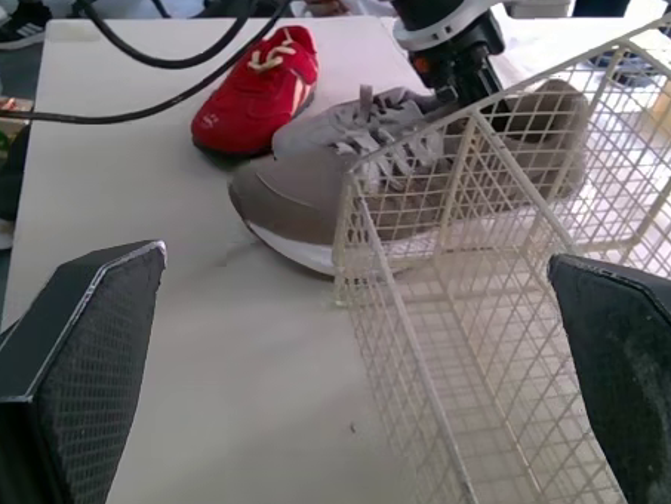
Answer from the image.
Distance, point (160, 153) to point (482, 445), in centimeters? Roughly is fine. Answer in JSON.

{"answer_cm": 33}

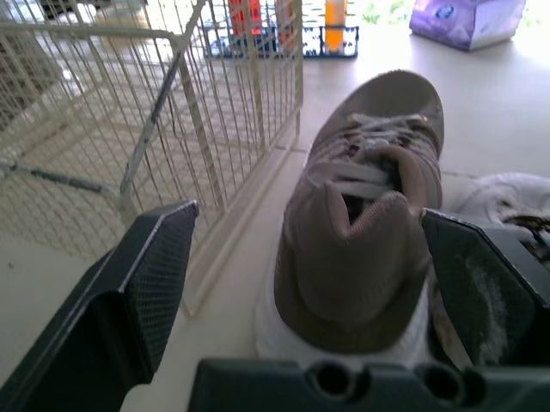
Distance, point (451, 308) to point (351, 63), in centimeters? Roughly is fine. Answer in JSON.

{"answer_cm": 45}

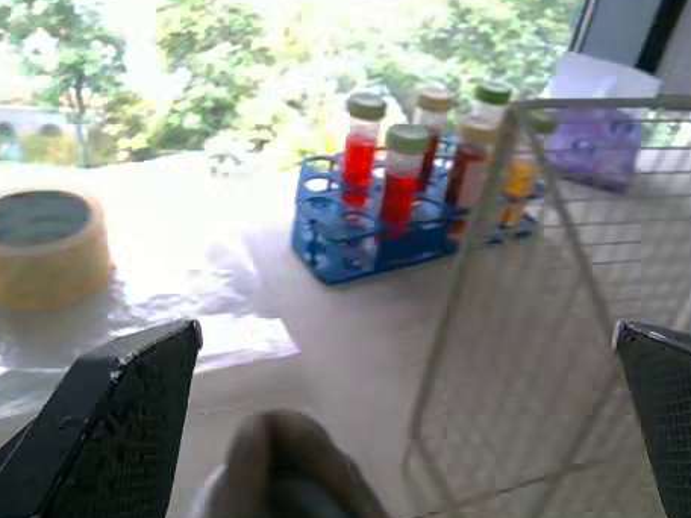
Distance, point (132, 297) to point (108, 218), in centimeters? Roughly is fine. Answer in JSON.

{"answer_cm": 11}

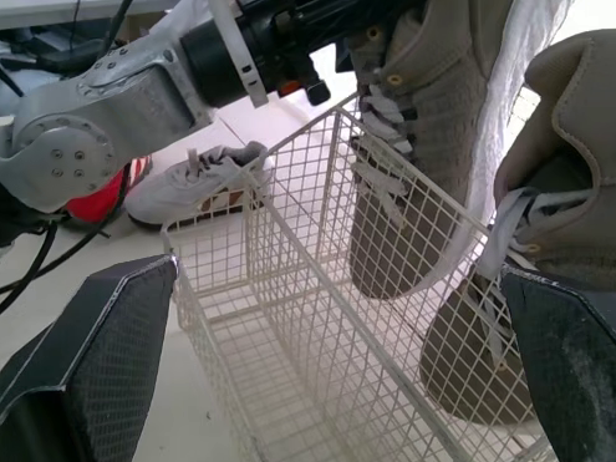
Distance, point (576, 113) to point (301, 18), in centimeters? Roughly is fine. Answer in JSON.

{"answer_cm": 15}

